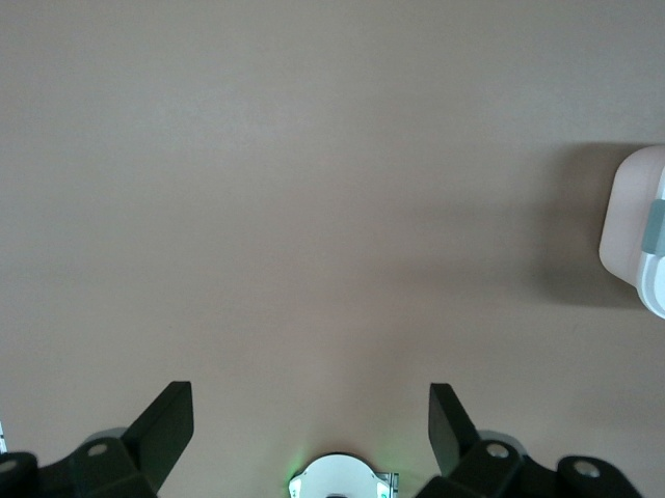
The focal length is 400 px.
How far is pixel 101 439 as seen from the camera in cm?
11.1

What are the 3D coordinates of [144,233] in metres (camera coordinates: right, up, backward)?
(-0.315, 0.032, -0.662)

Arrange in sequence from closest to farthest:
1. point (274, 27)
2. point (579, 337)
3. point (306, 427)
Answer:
point (274, 27) < point (579, 337) < point (306, 427)

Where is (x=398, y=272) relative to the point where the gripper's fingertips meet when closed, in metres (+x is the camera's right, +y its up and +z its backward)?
(0.113, 0.031, -0.494)

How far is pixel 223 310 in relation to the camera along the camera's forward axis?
68.8 cm

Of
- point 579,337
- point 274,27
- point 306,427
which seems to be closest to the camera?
point 274,27

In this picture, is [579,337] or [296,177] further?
[579,337]

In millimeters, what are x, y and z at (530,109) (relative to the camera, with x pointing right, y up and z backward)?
(287, 213, -590)

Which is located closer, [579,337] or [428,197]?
[428,197]

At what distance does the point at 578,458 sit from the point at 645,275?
0.505 m

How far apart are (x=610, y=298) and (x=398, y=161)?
41.5 cm

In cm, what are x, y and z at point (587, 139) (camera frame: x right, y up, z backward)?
(37.6, 17.0, -59.6)

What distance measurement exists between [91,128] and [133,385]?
452 millimetres

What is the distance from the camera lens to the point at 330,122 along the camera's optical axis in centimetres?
60.7

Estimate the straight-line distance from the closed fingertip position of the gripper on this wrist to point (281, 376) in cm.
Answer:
57.7

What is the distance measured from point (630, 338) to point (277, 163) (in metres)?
0.649

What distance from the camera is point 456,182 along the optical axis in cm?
62.0

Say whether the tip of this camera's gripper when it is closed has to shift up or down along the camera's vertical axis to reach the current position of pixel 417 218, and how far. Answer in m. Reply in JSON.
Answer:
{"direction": "up", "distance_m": 0.118}

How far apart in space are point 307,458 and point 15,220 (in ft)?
2.158

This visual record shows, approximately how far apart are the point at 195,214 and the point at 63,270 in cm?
25.9

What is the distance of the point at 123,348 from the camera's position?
715 mm

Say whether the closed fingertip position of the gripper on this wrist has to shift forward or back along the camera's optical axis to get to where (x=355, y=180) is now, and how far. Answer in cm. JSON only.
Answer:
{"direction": "forward", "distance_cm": 46.2}

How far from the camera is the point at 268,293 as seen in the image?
0.677 metres

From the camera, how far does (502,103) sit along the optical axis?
0.590 metres

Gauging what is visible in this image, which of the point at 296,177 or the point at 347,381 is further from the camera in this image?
the point at 347,381

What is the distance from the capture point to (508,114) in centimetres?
59.3

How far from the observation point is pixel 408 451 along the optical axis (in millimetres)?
740
